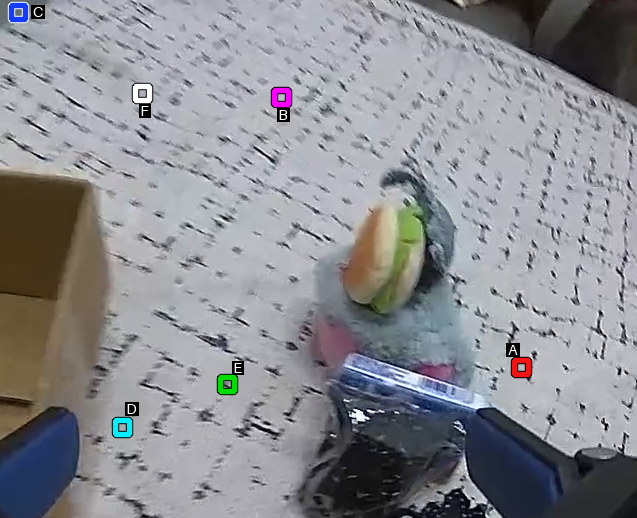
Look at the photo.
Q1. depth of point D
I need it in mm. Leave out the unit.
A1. 315

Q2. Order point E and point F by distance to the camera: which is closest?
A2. point E

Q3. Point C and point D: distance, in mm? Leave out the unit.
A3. 1366

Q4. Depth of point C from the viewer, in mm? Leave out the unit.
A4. 1344

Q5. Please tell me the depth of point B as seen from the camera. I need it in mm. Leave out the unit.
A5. 530

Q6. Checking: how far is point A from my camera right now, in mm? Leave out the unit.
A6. 384

